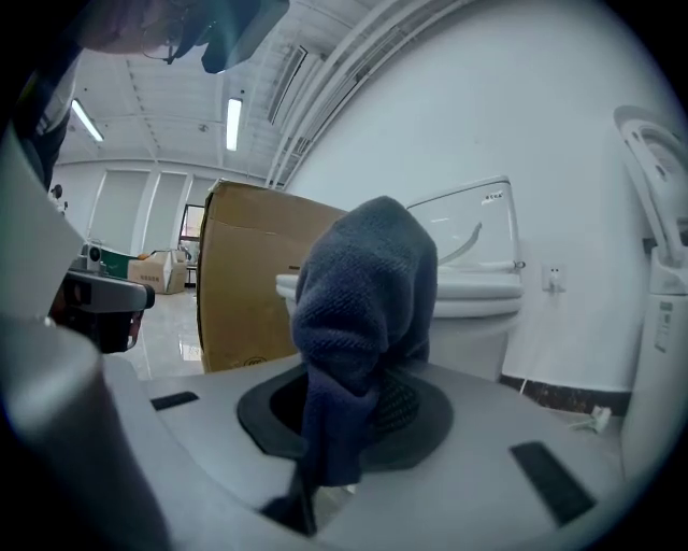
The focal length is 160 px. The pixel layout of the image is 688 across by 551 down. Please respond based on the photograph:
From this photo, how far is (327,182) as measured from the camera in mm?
1659

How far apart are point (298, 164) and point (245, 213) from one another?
9.902 feet

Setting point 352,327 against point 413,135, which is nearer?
point 352,327

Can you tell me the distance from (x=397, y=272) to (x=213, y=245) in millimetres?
437

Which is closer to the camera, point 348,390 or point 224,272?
point 348,390

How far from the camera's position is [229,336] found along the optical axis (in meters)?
0.344

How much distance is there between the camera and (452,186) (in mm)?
614

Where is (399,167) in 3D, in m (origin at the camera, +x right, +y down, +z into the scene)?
(0.309, -0.633, 0.864)

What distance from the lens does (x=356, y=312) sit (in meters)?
0.069

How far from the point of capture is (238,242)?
0.361m

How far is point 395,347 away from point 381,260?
56mm

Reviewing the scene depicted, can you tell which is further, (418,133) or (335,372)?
(418,133)

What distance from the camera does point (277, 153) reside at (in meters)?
2.362

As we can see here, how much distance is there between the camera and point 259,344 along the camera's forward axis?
1.263 feet

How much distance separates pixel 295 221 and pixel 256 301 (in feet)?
0.810

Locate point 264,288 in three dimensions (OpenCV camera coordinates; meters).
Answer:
(-0.219, 0.045, 0.399)

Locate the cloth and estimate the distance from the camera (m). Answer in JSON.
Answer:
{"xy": [366, 322], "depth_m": 0.070}

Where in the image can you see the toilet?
[473, 297]

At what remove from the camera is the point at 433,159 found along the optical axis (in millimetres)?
679
